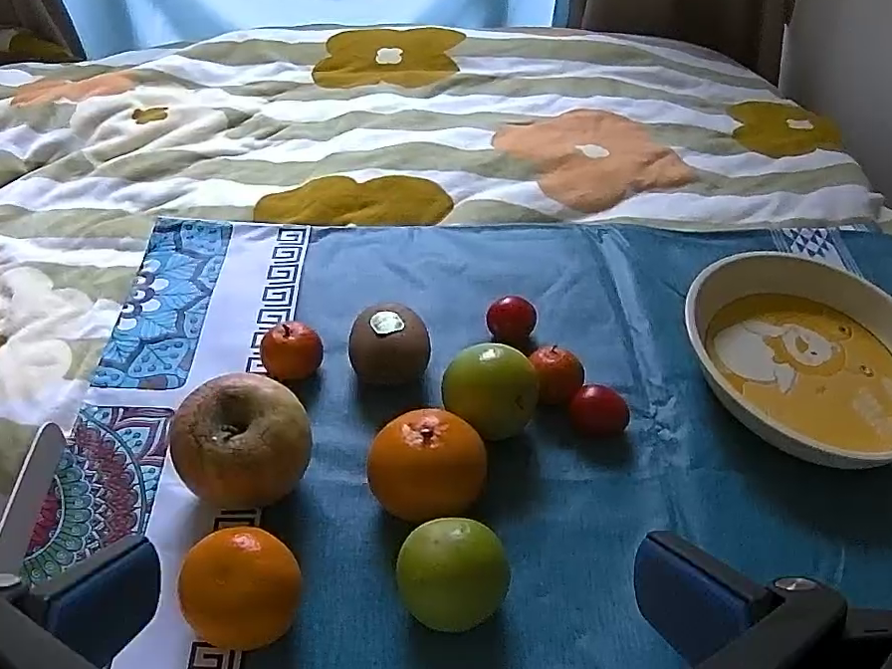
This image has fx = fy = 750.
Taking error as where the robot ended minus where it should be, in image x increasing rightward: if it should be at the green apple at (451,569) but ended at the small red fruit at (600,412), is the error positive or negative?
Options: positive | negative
positive

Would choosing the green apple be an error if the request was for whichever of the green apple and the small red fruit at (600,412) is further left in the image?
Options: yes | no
no

